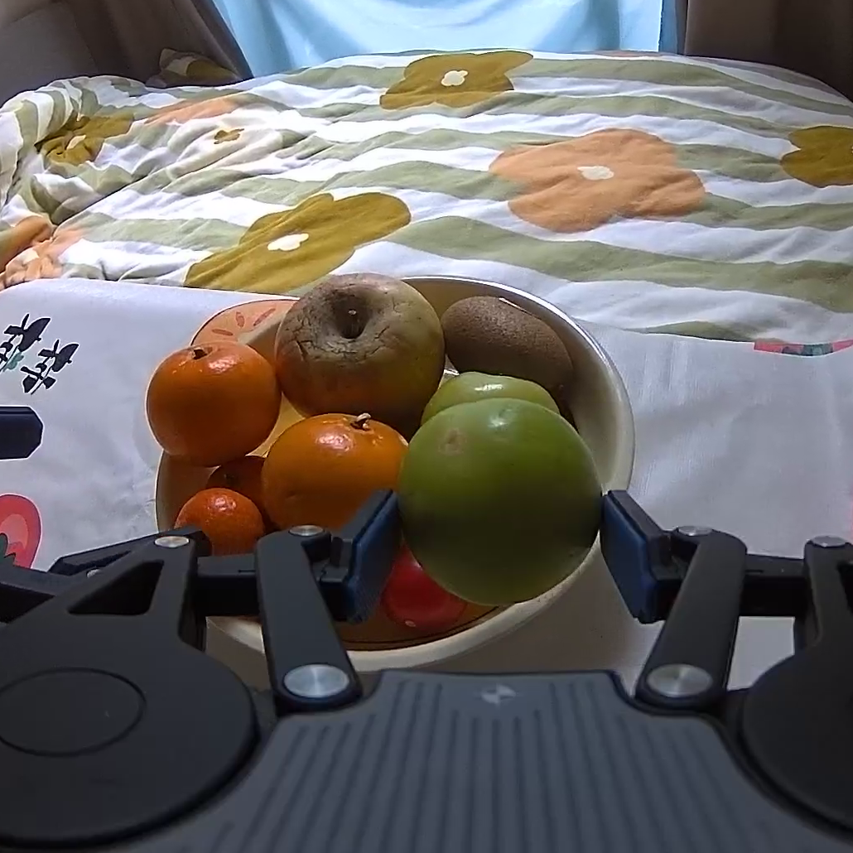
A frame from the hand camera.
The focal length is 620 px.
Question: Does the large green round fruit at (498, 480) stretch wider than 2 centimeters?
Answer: Yes

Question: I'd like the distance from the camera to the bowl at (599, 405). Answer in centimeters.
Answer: 24.7 centimeters

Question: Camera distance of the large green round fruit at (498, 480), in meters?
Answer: 0.123 meters

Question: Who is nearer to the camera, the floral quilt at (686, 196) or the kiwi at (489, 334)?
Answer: The kiwi

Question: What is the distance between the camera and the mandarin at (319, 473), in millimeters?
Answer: 203 millimeters

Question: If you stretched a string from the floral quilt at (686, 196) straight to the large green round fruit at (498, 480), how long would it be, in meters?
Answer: 0.701 meters

